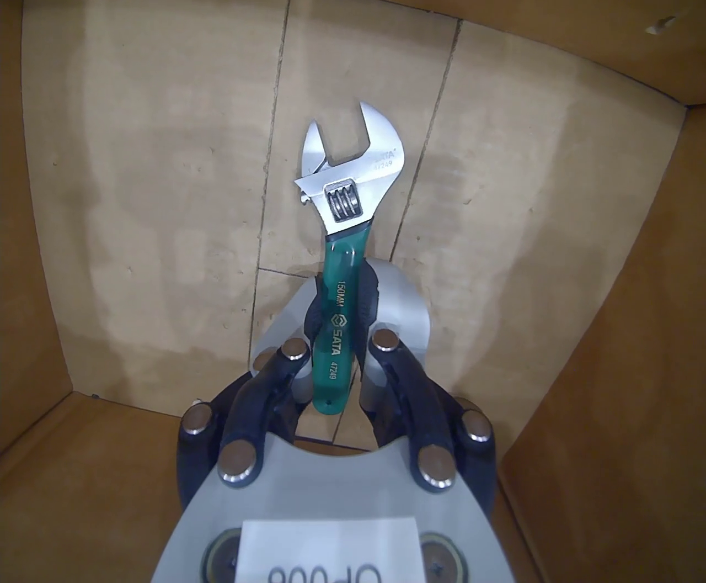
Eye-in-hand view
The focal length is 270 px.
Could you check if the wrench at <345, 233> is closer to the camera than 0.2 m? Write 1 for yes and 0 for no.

1

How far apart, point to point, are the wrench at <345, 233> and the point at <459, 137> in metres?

0.058 m

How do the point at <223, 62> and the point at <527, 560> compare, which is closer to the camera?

The point at <223, 62>

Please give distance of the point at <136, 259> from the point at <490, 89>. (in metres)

0.168 m

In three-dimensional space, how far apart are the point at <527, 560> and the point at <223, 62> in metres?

0.275 m

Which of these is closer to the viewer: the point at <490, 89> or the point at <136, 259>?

The point at <490, 89>

